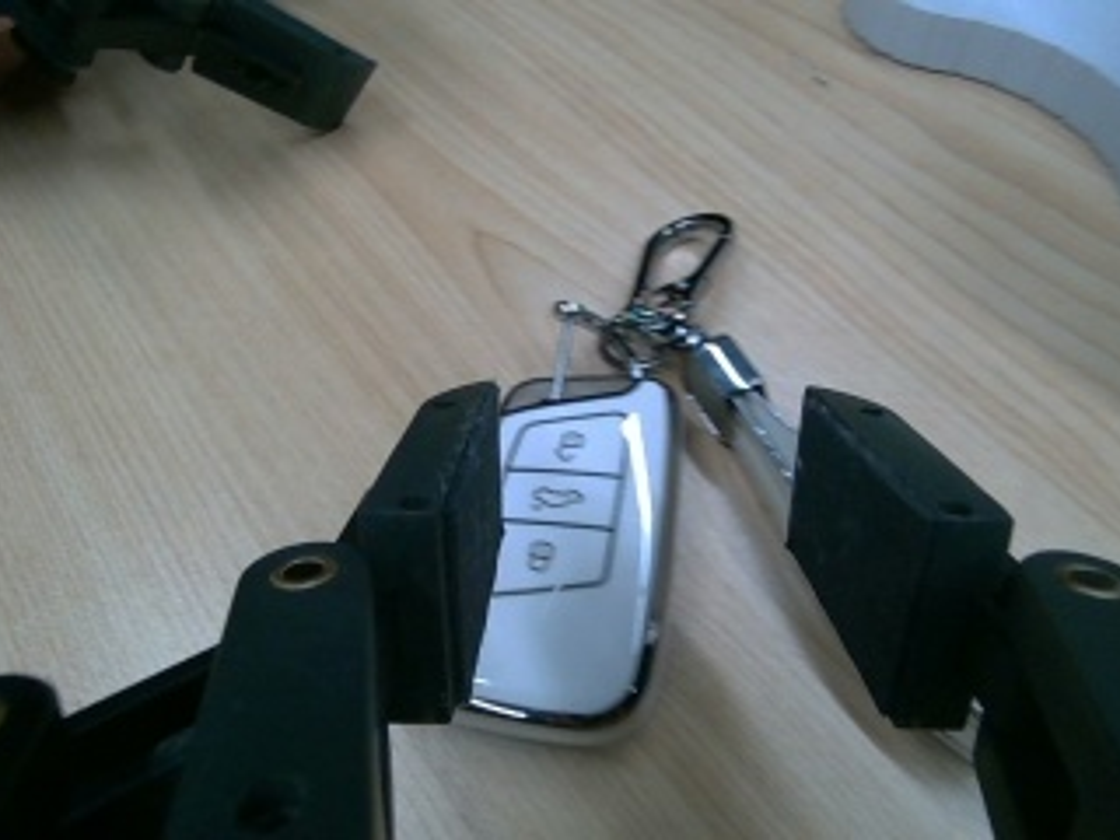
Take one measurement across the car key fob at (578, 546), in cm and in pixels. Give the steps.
Actual size ~ 6.5 cm
Opposite edges: (555, 741), (598, 379)
Apparent size = sqrt((598 - 555)**2 + (741 - 379)**2) = 365 px
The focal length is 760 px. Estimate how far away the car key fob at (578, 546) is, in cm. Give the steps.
Depth = focal length * actual size / apparent size = 760 * 6.5 / 365 = 13.5 cm
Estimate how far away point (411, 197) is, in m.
0.20
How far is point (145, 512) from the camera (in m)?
0.15
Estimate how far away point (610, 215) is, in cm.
18.9
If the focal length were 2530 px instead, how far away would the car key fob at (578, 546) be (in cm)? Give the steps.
Depth = focal length * actual size / apparent size = 2530 * 6.5 / 365 = 45.1 cm
